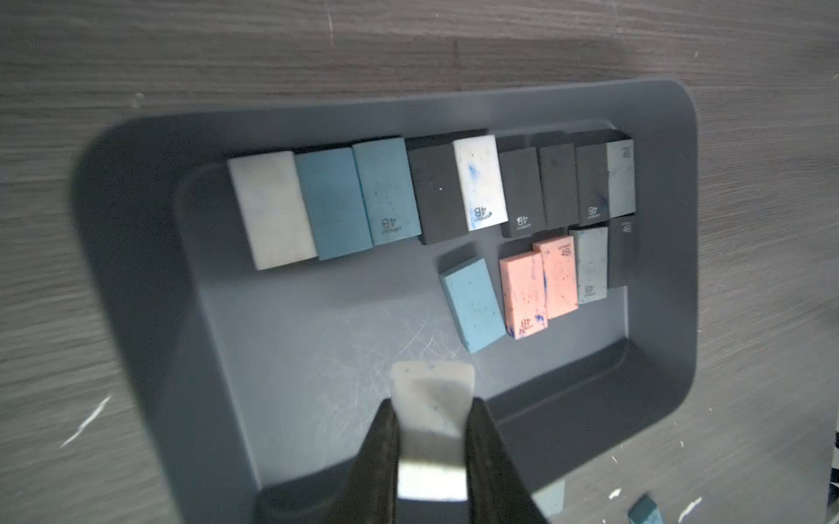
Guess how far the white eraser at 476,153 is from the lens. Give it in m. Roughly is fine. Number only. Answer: 0.15
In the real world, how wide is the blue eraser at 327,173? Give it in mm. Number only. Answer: 24
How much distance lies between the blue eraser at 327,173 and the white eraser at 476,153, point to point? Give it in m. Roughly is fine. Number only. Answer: 0.07
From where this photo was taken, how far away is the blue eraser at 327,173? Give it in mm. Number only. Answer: 128
